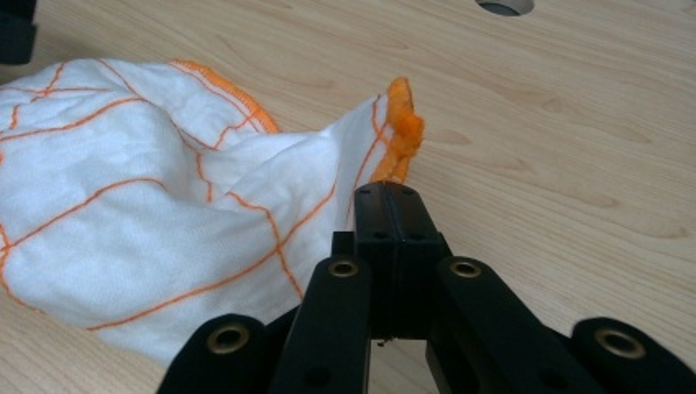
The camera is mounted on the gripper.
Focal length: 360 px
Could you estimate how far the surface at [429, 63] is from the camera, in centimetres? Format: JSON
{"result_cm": 24.7}
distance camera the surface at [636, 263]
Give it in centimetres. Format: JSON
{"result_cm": 17.1}
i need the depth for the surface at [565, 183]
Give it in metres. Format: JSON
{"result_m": 0.196}
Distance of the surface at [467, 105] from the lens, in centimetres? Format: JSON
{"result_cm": 22.5}
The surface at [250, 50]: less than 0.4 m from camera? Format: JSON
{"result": true}
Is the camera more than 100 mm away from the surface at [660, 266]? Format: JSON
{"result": true}
